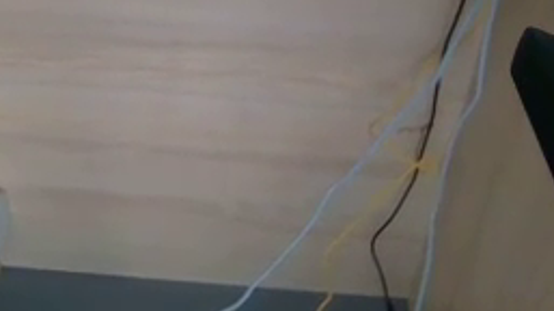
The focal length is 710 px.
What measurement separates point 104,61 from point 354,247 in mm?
490

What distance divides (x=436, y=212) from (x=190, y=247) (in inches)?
15.51

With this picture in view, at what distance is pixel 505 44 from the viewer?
2.698ft

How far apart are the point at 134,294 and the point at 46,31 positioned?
1.653ft

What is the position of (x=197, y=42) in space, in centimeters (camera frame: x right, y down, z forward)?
(-10.9, -14.6, 90.7)

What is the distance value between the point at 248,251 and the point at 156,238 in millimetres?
154

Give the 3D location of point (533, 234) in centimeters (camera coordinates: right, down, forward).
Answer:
(25.5, 7.9, 75.8)

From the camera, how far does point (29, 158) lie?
3.459 ft

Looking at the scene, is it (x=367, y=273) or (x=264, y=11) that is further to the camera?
(x=367, y=273)

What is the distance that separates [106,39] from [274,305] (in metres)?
0.534

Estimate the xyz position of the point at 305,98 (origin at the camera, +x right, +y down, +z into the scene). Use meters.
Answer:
(0.033, -0.076, 0.965)

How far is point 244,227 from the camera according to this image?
44.75 inches

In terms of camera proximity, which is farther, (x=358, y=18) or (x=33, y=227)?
(x=33, y=227)

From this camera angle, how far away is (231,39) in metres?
0.904

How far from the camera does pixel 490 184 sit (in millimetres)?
872

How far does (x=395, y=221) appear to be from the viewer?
109.5cm

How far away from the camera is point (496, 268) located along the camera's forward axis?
852 mm

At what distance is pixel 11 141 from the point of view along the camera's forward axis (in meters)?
1.029

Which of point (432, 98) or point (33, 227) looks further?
point (33, 227)

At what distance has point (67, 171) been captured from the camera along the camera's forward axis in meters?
1.071

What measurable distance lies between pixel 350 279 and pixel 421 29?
47.4cm
